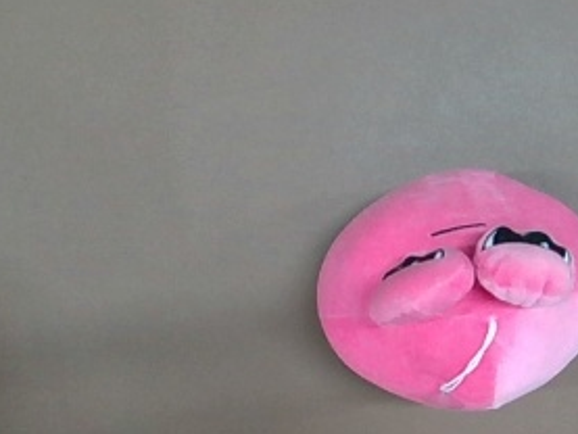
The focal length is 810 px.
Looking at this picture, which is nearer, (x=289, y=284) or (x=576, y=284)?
(x=576, y=284)

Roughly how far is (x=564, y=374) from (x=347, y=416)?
169mm

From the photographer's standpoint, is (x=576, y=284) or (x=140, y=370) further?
(x=140, y=370)

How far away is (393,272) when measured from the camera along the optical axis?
459 millimetres

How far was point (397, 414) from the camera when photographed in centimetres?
60.7

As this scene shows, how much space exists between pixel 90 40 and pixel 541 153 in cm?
34.0

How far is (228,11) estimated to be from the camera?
1.997 ft

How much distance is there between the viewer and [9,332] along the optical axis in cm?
63.3

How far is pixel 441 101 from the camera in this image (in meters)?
0.596

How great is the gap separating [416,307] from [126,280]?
0.270 m

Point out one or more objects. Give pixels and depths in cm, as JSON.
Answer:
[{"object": "toy", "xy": [462, 286], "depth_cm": 42.5}]

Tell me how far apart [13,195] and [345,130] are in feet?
0.833

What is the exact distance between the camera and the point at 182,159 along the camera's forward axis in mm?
616

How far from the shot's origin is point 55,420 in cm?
63.2

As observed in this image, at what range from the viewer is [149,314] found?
2.040 ft

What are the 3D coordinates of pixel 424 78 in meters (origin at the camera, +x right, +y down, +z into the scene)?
(0.099, -0.099, 0.597)

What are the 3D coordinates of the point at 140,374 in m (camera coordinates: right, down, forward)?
(-0.114, 0.123, 0.624)

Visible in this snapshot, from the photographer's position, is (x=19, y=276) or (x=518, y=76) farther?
(x=19, y=276)
